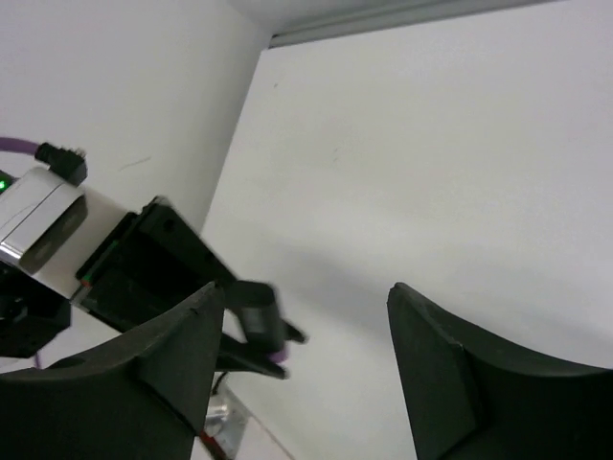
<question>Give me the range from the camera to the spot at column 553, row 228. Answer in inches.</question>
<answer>15.7</answer>
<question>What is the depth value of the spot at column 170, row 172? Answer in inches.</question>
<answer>35.9</answer>
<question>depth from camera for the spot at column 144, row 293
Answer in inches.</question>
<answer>8.6</answer>
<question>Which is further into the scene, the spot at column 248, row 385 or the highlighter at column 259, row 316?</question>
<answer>spot at column 248, row 385</answer>
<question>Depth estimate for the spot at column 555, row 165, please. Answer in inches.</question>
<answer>16.1</answer>
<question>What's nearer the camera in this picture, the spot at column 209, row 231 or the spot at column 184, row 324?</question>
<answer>spot at column 184, row 324</answer>
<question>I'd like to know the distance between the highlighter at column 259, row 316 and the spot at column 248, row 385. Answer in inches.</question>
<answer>21.7</answer>
